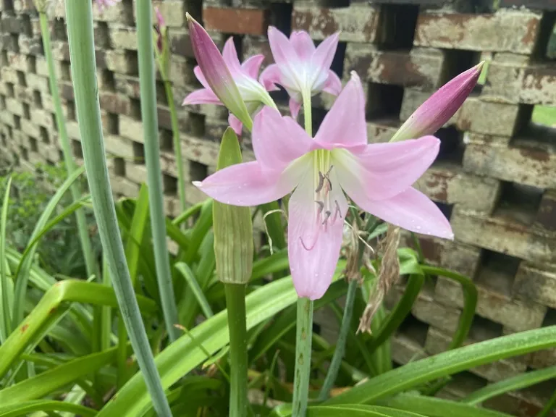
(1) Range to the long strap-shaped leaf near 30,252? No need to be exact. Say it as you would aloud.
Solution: Seventy-nine centimetres.
